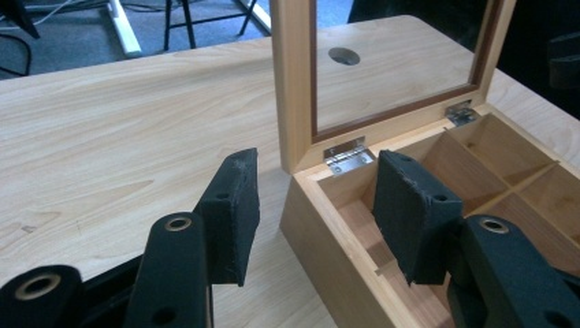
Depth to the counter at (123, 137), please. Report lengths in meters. Looks like 0.293 meters.
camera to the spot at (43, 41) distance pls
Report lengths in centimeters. Roughly 134.4 centimeters.
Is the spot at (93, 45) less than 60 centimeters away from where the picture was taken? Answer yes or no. no
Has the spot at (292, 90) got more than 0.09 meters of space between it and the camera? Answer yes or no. yes
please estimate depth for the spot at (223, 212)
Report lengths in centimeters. The camera is 7.6 centimeters from the spot at (223, 212).
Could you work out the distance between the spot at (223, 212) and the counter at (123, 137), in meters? Approximately 0.266 meters.
